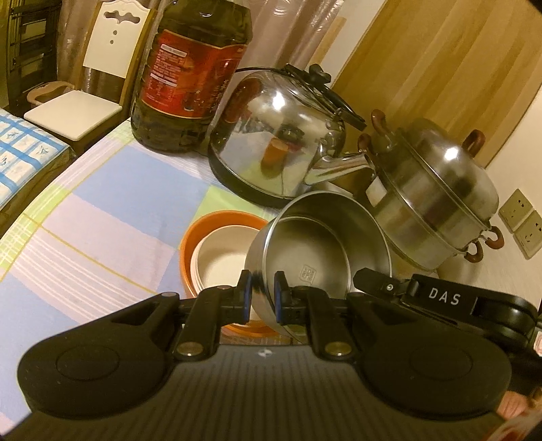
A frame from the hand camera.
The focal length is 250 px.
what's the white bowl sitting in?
the white bowl is sitting in an orange bowl.

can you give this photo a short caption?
a black gripper holds a shiny metal container over a table with a kettle and a pot.

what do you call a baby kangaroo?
a baby kangaroo is called a joey.

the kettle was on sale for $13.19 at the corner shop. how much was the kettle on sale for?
it was on sale for $13.19.

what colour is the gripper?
black

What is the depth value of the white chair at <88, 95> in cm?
97.7 centimeters

